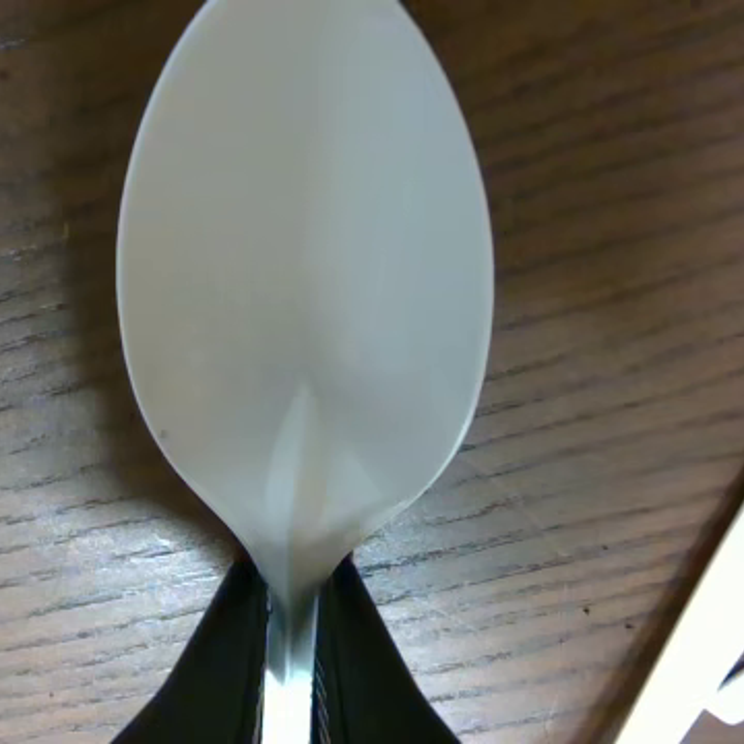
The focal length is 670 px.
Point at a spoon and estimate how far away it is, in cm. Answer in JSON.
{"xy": [304, 224], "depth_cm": 6.9}
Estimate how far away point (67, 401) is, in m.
0.084
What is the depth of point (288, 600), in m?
0.092
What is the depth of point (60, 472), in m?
0.088
